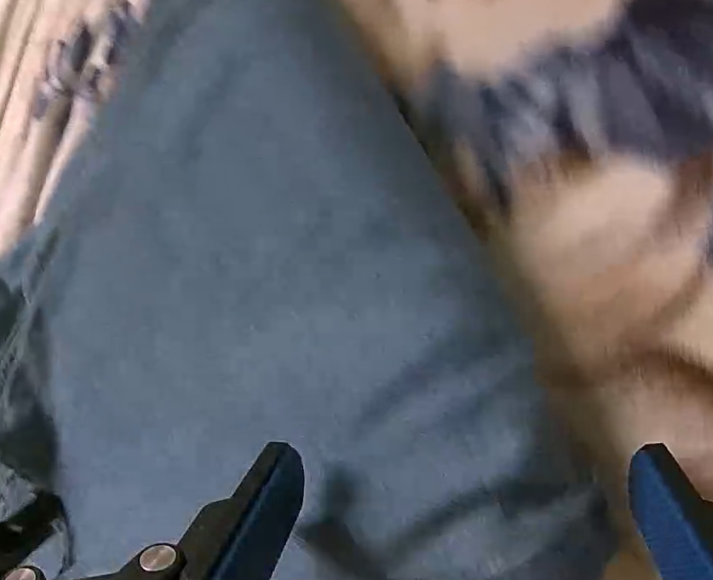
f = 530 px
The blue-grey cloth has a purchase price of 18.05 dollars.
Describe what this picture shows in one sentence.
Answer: A blue-grey piece of cloth lies on beige fabric with a dark pattern, with two dark gripper fingers at the bottom of the view.
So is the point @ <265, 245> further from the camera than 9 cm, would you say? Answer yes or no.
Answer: yes
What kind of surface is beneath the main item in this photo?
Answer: Beige fabric with dark patterning
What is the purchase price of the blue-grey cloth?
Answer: 18.05 dollars
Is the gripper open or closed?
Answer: The gripper is open.
